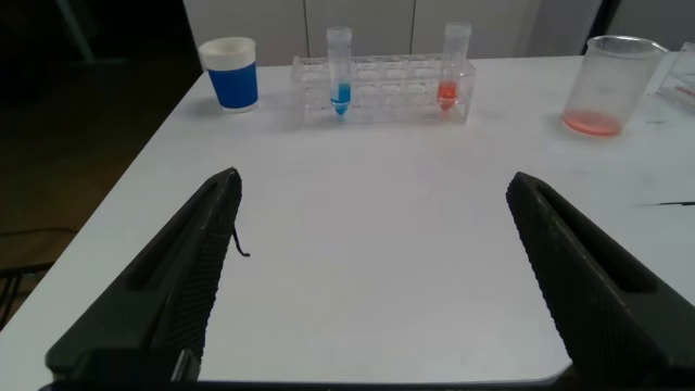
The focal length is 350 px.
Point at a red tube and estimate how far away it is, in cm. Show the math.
Location: (454, 71)
Edge pixels: (447, 109), (459, 23)
Apparent size = sqrt((459 - 447)^2 + (109 - 23)^2) = 87 px
Real size: about 10.6 cm
Depth = focal length * real size / apparent size = 350 * 10.6 / 87 = 42.6 cm
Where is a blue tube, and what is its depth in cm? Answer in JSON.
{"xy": [340, 76], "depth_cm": 45.8}
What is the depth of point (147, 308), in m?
0.067
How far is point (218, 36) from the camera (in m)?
1.235
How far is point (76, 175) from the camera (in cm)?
170.4
